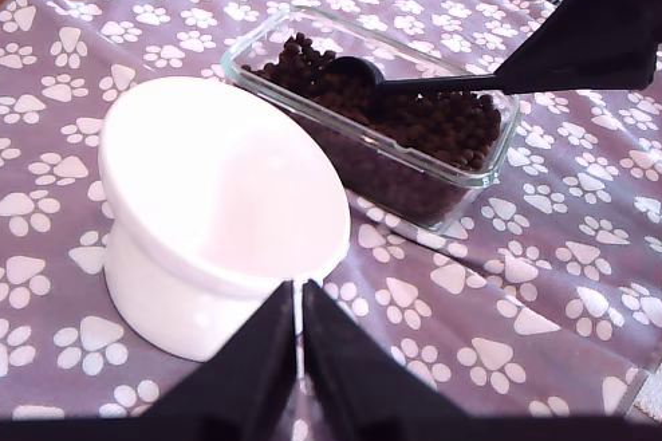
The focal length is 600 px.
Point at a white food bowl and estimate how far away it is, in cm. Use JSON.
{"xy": [221, 200], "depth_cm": 32.2}
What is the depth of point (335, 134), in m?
0.364
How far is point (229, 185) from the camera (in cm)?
33.1
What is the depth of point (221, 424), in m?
0.067
